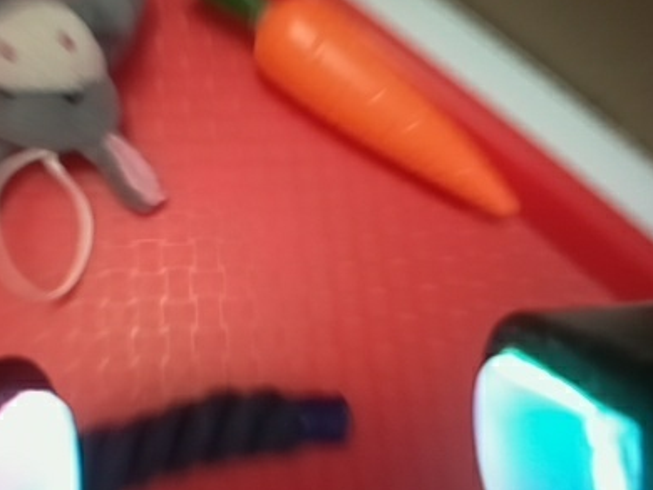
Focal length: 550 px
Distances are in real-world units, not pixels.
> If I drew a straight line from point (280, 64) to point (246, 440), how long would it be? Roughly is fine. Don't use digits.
eleven centimetres
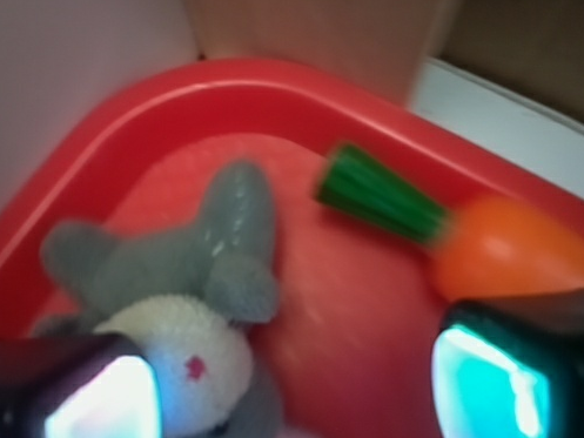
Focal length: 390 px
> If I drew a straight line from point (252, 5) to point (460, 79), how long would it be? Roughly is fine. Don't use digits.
eight centimetres
